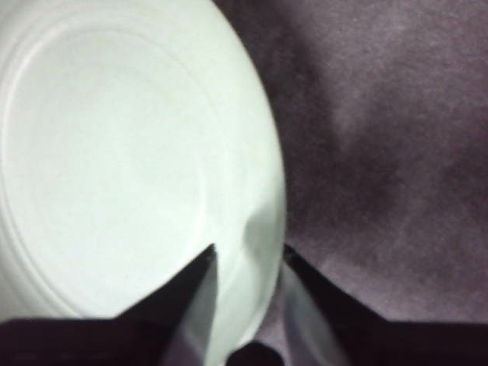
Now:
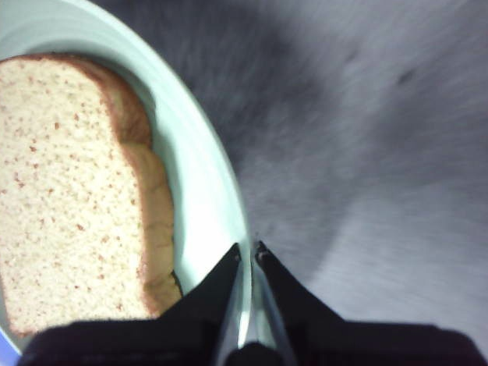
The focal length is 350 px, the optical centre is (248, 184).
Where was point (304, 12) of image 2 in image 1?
[445, 12]
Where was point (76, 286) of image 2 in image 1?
hidden
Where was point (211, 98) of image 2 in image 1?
[287, 112]
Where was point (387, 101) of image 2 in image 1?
out of view
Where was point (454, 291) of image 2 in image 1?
out of view
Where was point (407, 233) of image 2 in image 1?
out of view
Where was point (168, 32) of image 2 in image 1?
[241, 16]
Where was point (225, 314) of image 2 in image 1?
on the gripper
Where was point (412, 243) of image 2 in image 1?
out of view
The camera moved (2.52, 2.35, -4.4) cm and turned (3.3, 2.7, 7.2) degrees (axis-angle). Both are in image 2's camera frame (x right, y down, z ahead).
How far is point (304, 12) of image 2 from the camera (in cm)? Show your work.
In image 1: (445, 12)
Lens distortion: small
With the camera's turn undone = (445, 12) rotated by (-3.3, -2.7, -7.2) degrees = (398, 19)
Parallax in x = 398 - 304 = 94 px
Pixels from centre = 398 - 248 = 150 px
Depth = (focal length · move right - pixels from centre · move ahead) / parallax = (350 · 2.52 - 150 · (-4.4)) / 94 = (882 - (-660)) / 94 = 1542 / 94 = 16.4 cm
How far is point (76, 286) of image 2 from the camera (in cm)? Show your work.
In image 1: hidden, so can't triangulate
Estimated depth ≈ 17.6 cm
